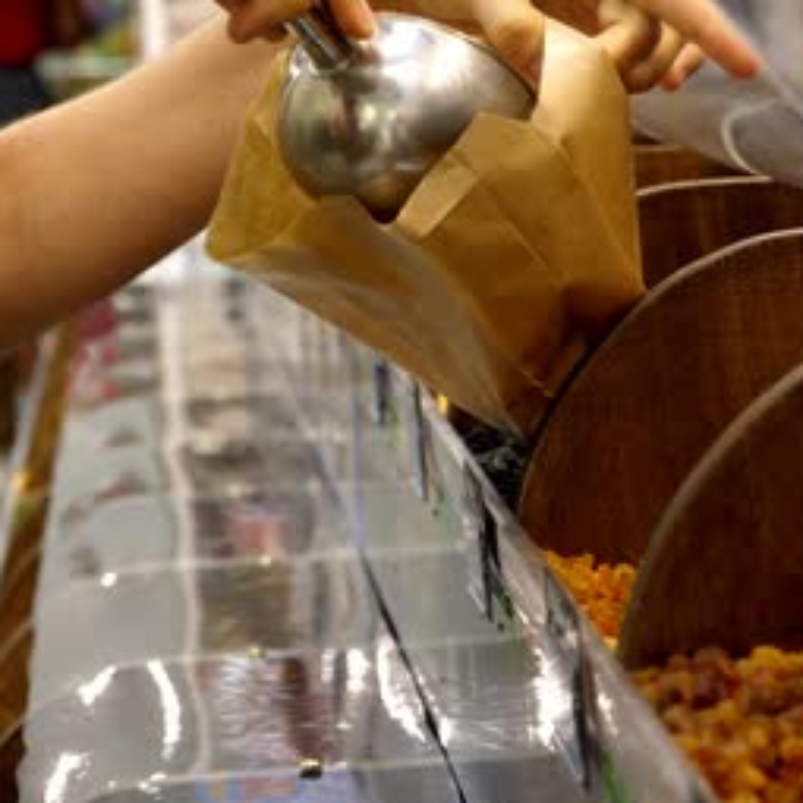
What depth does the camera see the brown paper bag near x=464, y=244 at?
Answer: 148cm
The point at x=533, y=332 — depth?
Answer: 151cm
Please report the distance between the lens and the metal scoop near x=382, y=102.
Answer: 149cm
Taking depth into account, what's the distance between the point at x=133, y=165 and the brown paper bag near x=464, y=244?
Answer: 27cm
